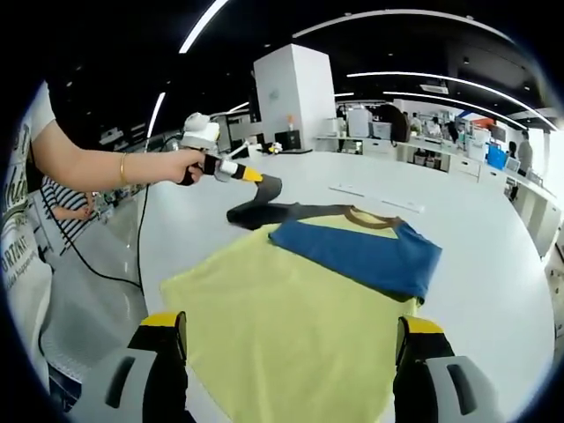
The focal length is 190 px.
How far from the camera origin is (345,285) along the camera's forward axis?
24.4 centimetres

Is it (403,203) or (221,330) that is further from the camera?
(403,203)

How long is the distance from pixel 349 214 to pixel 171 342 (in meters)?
0.40

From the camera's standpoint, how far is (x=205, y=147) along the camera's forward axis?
0.29m

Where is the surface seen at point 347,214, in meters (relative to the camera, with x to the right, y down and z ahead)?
(0.132, -0.033, 0.404)

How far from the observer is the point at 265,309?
22.6 cm

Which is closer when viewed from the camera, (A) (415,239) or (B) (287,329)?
(B) (287,329)

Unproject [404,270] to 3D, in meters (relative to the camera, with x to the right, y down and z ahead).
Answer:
(0.173, 0.061, 0.236)

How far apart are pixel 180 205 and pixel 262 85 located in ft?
10.67

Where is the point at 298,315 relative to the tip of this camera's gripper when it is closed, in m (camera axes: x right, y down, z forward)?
(0.000, 0.051, 0.086)

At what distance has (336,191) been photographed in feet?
1.80

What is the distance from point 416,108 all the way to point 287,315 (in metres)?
7.22

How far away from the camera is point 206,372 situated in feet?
0.49

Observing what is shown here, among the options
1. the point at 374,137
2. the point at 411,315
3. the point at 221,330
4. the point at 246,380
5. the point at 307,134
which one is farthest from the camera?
the point at 307,134

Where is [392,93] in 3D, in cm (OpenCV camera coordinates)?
(357.5, -468.1, 442.5)

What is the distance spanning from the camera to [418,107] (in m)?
4.16

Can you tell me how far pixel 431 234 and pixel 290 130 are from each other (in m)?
2.81

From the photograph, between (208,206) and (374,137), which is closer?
(208,206)

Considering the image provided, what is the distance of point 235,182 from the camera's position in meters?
0.78

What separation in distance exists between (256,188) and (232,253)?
387 millimetres

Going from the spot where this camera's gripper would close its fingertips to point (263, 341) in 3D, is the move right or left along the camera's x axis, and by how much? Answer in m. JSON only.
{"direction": "left", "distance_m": 0.041}

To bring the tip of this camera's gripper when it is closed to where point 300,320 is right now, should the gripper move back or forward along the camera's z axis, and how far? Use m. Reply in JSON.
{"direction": "forward", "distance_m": 0.080}

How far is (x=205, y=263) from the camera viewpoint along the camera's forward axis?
1.056 ft

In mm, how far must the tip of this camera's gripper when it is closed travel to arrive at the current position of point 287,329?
95

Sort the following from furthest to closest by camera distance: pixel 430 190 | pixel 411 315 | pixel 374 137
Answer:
pixel 374 137, pixel 430 190, pixel 411 315

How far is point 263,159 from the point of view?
120.1cm

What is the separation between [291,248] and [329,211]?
0.506ft
